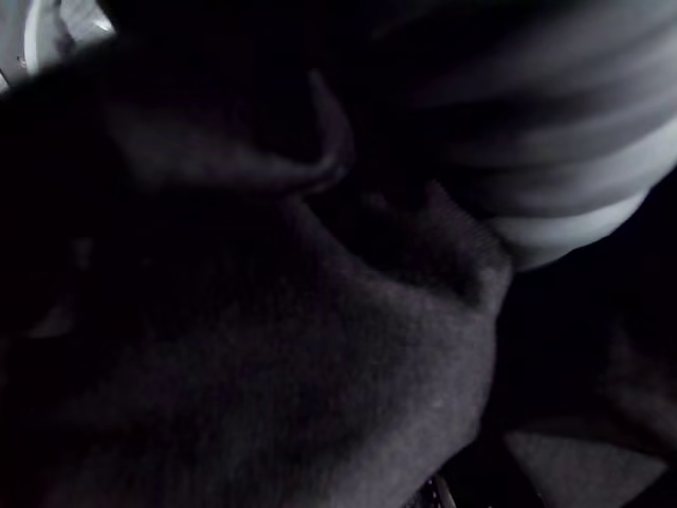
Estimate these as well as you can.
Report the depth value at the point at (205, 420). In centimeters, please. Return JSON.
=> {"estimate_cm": 5.7}
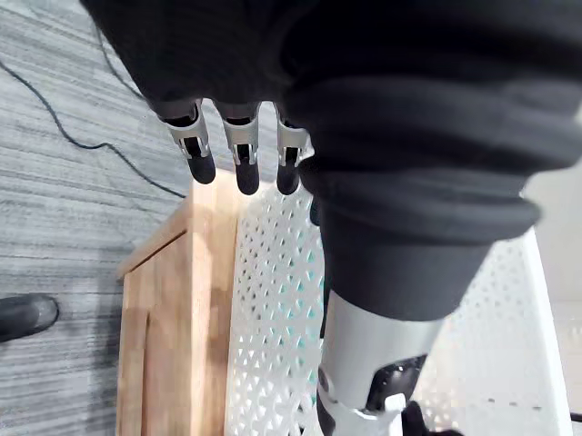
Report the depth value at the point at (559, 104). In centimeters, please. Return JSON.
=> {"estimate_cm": 4.6}
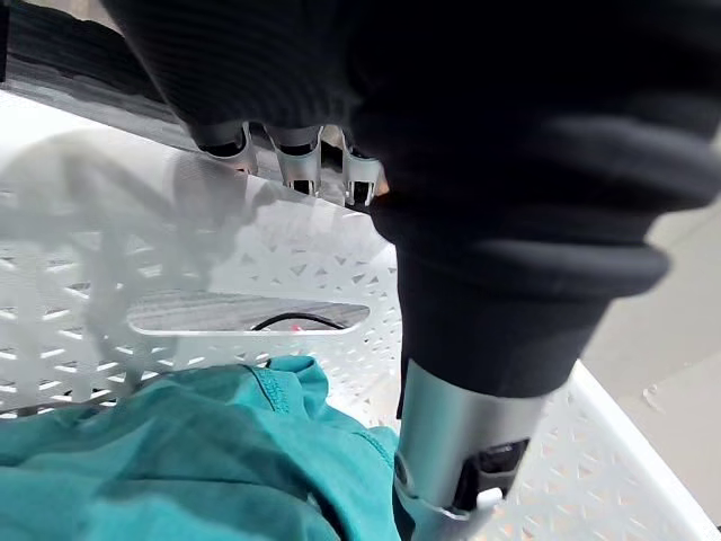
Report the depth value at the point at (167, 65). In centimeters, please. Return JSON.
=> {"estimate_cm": 6.5}
